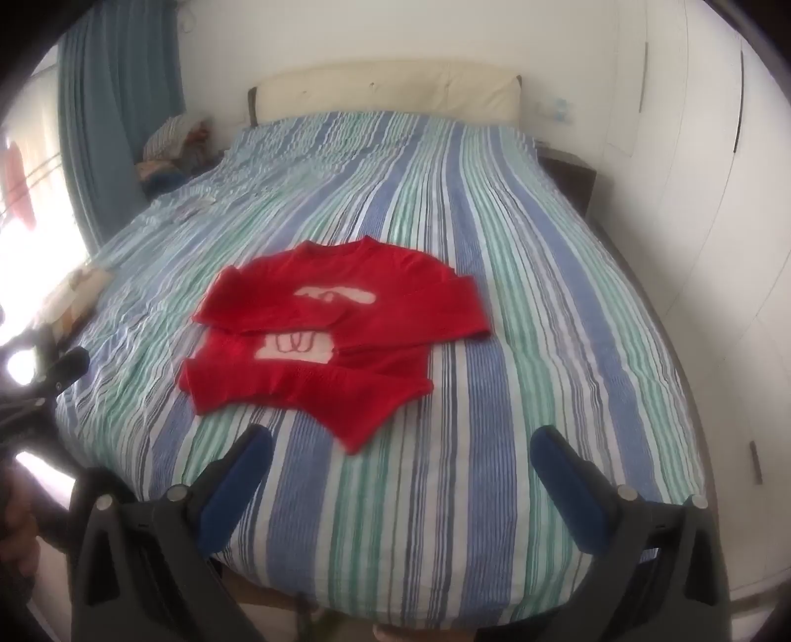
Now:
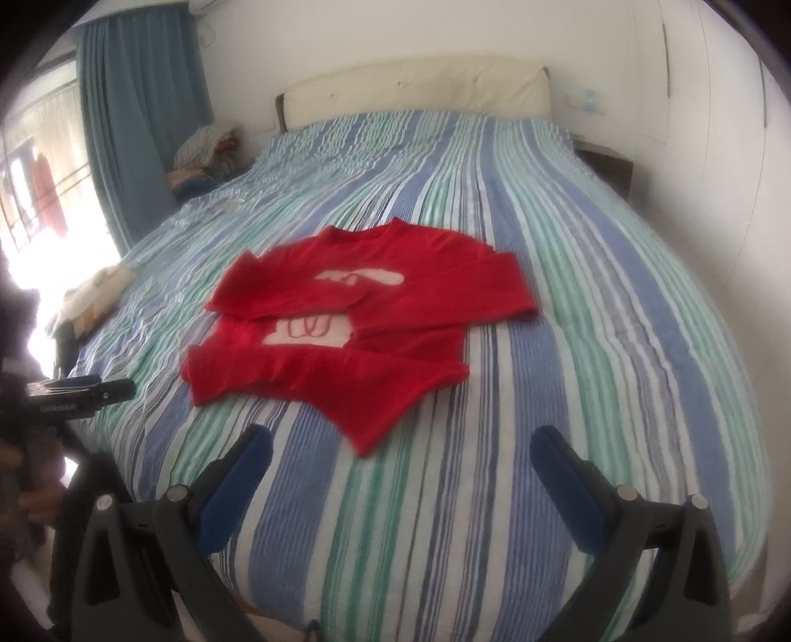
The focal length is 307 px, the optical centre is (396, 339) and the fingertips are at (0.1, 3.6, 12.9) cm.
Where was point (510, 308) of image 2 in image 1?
[467, 329]
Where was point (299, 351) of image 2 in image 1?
[291, 367]
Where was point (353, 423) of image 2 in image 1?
[342, 428]
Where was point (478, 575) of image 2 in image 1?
[447, 542]
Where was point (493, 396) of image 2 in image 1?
[452, 404]
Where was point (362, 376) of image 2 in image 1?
[348, 390]
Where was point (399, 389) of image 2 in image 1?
[378, 402]
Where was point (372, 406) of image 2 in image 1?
[357, 414]
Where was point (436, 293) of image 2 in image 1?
[405, 314]
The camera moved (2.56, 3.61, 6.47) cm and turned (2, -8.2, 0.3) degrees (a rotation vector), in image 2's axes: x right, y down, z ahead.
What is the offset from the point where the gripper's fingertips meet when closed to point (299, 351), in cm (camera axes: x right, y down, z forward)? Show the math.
In image 1: (291, 367)
Lens distortion: small
Corrected for the turn = (291, 367) rotated by (-2, 8.2, -0.3) degrees = (338, 377)
Disparity in x = 338 − 299 = 39 px
Pixels from centre = 338 − 396 = -58 px
Depth = (focal length × move right − pixels from centre × move ahead) ÷ disparity = (307 × 2.56 − (-58) × 6.47) ÷ 39 = (785.92 − (-375.26)) ÷ 39 = 1161.18 ÷ 39 = 29.8 cm
Right of the camera ≈ -9.8 cm
Down from the camera ≈ 1.2 cm
From the fingertips = (right, down, depth) − fingertips = (-9.8, 1.2, 29.8) − (0.1, 3.6, 12.9) = (-9.9, -2.4, 16.9) cm
Between the fingers? no
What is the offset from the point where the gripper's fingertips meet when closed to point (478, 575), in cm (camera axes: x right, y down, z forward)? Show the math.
In image 1: (447, 542)
Lens distortion: too large to triangulate
Depth ≈ 16.7 cm
Right of the camera ≈ 5.9 cm
Down from the camera ≈ 17.1 cm
From the fingertips = (right, down, depth) − fingertips = (5.9, 17.1, 16.7) − (0.1, 3.6, 12.9) = (5.8, 13.5, 3.8) cm
Between the fingers? no
